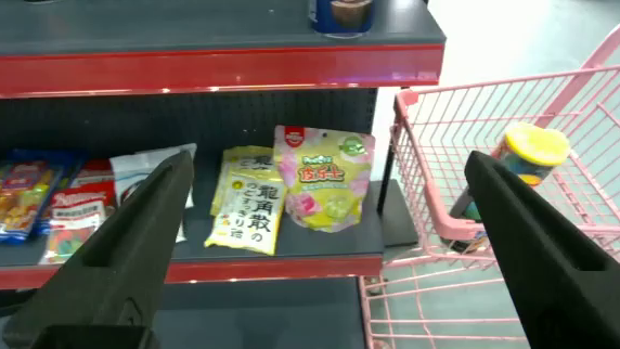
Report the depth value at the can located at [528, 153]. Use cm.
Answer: 41.3 cm
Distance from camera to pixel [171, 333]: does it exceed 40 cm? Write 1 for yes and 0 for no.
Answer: 1
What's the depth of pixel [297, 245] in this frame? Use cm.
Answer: 67.1 cm
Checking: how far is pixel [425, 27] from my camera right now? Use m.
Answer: 0.363 m
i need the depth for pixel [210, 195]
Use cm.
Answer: 74.5 cm
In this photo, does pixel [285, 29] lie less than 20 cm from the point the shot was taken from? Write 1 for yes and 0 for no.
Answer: 0
